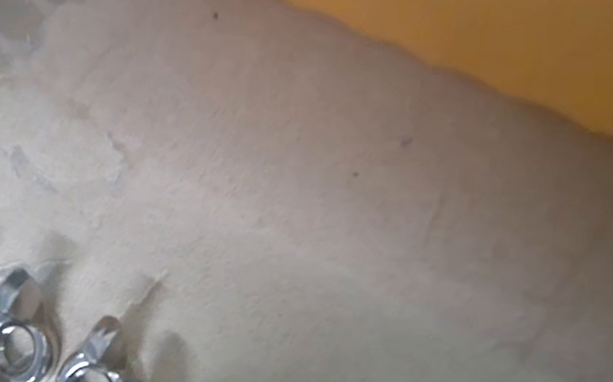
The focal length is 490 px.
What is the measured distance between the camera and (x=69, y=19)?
5.34 inches

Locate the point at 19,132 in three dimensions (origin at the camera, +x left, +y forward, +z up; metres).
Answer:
(0.081, 0.127, 0.017)

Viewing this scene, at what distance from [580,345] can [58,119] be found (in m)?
0.134

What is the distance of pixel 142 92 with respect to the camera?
0.131 m

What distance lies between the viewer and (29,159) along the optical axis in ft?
0.411

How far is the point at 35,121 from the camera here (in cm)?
12.8

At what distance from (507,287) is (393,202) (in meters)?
0.029

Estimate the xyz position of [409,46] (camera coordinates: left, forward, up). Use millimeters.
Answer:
(-21, 131, 30)

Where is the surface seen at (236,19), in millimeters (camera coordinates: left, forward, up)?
(20, 137, 42)

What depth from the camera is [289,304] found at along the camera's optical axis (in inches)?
4.76

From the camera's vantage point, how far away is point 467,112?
0.133 m

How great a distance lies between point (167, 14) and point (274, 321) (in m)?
0.083

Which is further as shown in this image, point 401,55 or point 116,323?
point 401,55

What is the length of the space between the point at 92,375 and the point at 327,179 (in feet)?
0.248

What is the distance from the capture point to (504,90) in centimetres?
13.1

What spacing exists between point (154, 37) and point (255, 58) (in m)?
0.029

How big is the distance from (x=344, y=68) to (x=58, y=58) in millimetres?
78

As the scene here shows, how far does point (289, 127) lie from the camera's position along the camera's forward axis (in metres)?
0.131

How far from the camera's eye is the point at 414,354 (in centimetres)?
12.0
